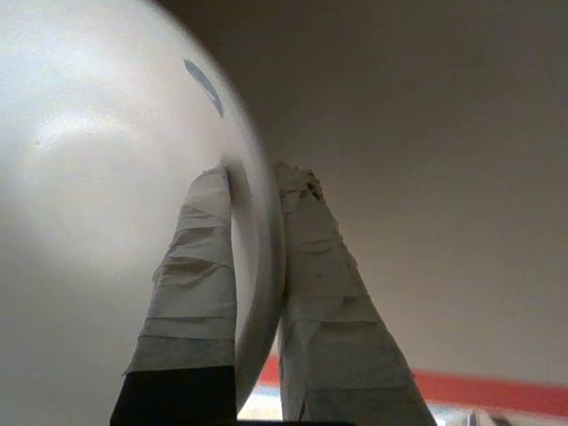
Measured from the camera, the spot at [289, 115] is 14.0 centimeters away.
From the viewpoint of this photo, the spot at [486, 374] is 13.8 centimeters away.
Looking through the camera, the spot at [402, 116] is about 13.9 centimeters away.
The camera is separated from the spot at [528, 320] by 13.8 centimeters.
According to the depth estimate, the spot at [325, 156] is 14.0 centimeters from the camera.
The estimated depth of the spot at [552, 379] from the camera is 13.7 centimeters.
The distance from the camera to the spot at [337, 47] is 13.9 centimeters.
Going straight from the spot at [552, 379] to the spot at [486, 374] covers 1.6 centimeters.
